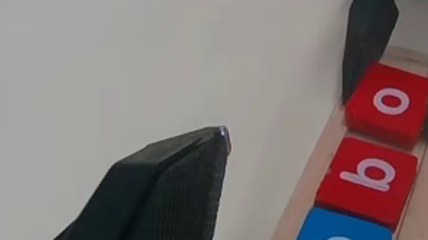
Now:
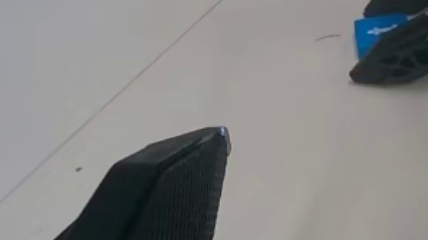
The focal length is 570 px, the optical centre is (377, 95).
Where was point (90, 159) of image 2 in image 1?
out of view
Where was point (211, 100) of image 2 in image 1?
out of view
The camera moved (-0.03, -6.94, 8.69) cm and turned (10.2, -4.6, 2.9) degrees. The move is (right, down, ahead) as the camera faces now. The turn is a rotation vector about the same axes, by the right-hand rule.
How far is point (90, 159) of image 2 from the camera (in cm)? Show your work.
Match in image 1: out of view, so can't triangulate
Depth by eye ≈ 28.7 cm
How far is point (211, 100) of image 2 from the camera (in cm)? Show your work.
Match in image 1: out of view, so can't triangulate
Depth by eye ≈ 31.5 cm
